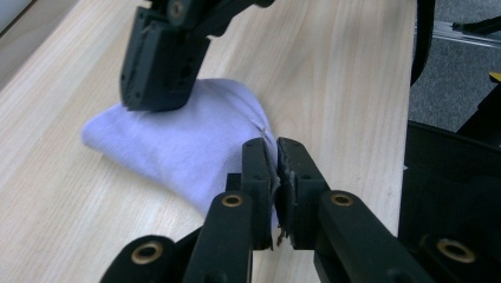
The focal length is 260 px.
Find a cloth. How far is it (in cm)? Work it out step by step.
Pixel: (177, 145)
Edge pixels: (138, 173), (253, 96)
Size in pixels = √((253 - 138)² + (173 - 96)²) = 138 px
Physical size ≈ 6.4 cm
Distance = focal length × physical size / size in pixels = 260 × 6.4 / 138 = 12.1 cm
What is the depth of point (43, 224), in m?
0.122
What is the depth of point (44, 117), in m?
0.147
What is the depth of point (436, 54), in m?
0.862
